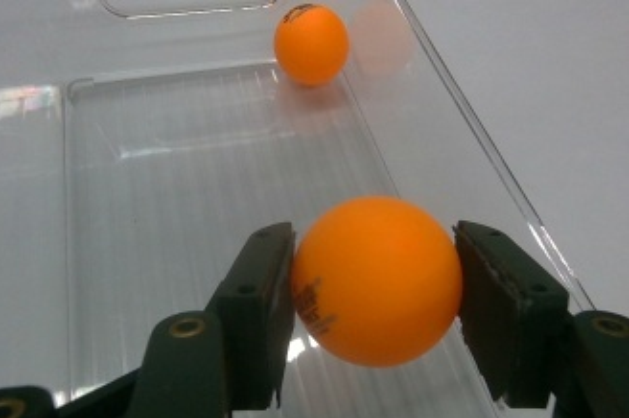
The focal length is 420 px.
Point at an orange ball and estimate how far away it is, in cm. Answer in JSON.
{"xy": [376, 284], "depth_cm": 8.0}
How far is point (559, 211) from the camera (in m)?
0.222
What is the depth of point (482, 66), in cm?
27.1
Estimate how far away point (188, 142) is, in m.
0.214
